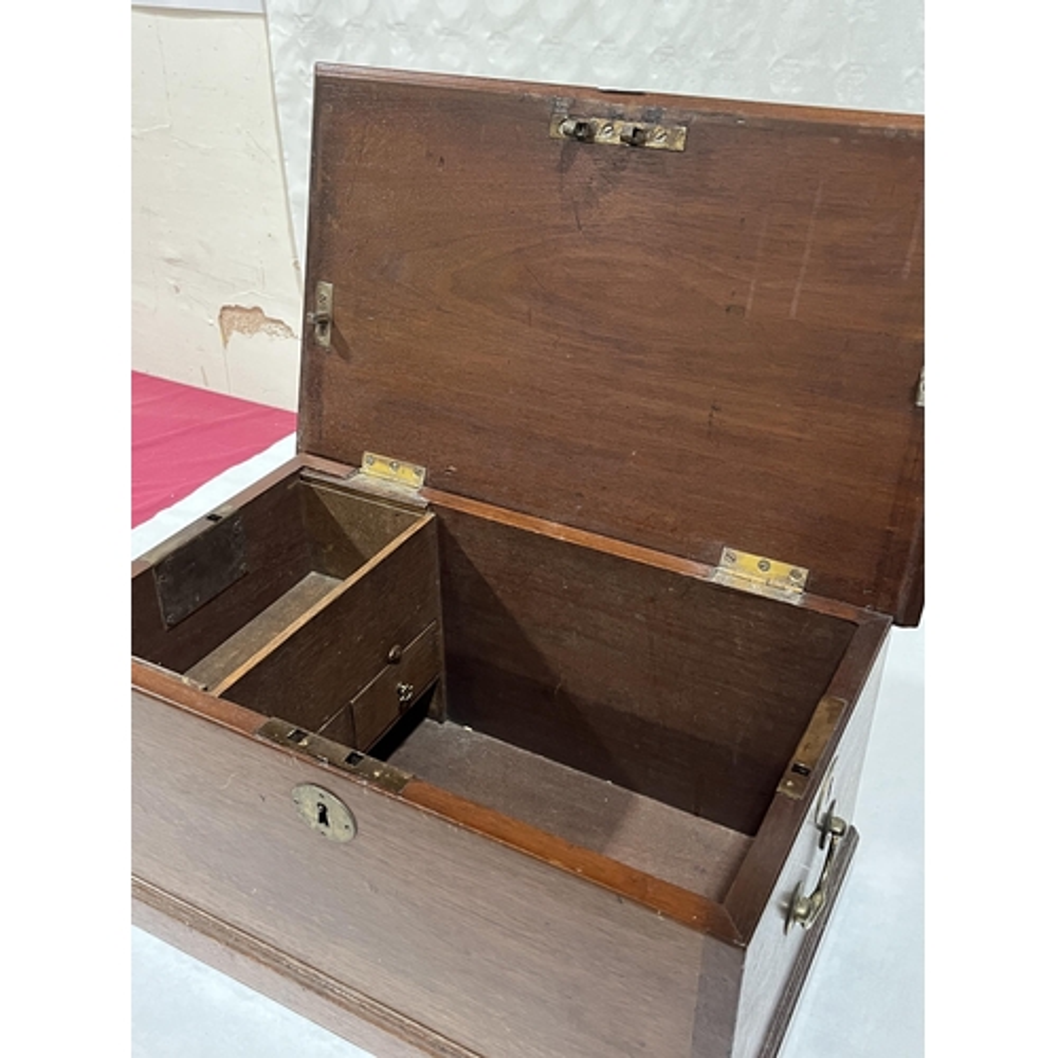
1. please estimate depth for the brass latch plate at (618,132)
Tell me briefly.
That's 4.1 ft.
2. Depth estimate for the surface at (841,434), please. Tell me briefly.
4.1 ft or so.
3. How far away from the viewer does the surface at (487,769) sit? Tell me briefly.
Its depth is about 4.9 ft.
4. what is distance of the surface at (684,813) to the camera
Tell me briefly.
It's roughly 4.8 ft from the lens.
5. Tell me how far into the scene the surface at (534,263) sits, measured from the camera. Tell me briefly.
Estimated at 4.3 ft.
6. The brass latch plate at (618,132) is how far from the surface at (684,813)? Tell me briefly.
1.9 ft
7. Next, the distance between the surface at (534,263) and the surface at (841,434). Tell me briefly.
About 0.9 ft apart.
